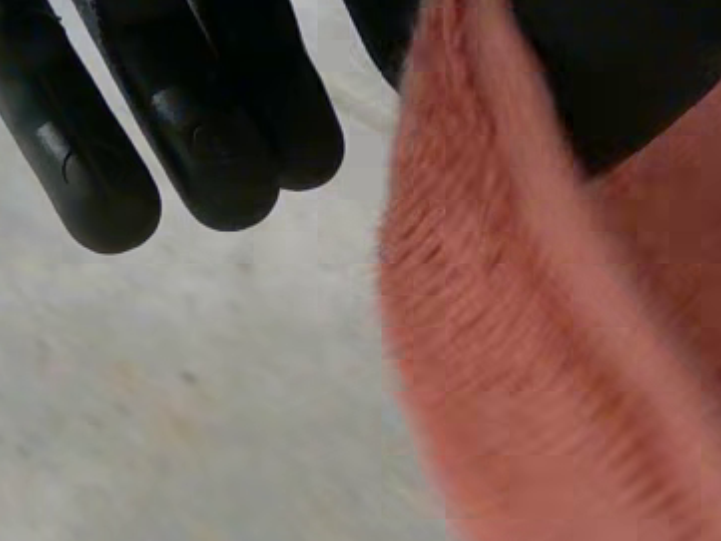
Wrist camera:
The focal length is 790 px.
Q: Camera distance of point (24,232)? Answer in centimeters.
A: Approximately 71.9 cm.
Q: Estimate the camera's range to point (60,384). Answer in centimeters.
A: Somewhere near 65.7 cm.
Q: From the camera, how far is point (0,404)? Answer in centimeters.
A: Close to 66.4 cm.
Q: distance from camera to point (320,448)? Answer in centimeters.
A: Around 58.6 cm.
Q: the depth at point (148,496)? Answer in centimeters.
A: Roughly 60.5 cm.
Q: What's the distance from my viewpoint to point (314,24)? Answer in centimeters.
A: Roughly 72.3 cm from the viewpoint.
